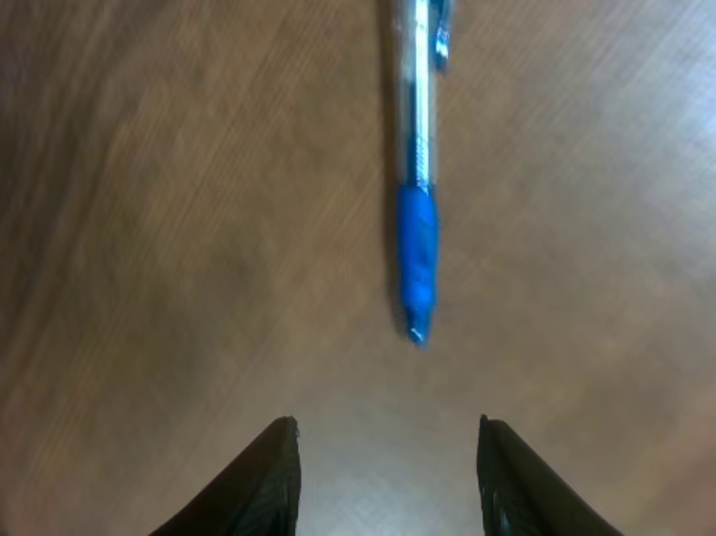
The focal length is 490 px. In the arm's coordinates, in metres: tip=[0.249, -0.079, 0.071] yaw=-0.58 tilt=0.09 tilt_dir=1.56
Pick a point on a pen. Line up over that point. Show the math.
Pen: pixel (430, 46)
Going straight down, the gripper lands at: (403, 288)
Gap right in the image ≈ 0.007 m
Gap up in the image ≈ 0.075 m
Image right, in the arm's axes = (cos(yaw), sin(yaw)) = (cos(-0.58), sin(-0.58)) = (0.836, -0.548)
Image up, in the arm's axes = (-sin(yaw), cos(yaw)) = (0.548, 0.836)
Move = gap right · image right + gap up · image up = 0.007 · (0.836, -0.548) + 0.075 · (0.548, 0.836) = (0.047, 0.059) m
Goal = tip + move = (0.249, -0.079) + (0.047, 0.059) = (0.296, -0.020) m
Distance to move = √(0.047² + 0.059²) = 0.075 m
Lined up before the move (within 0.02 m)? 0.075 ≥ 0.02, so no
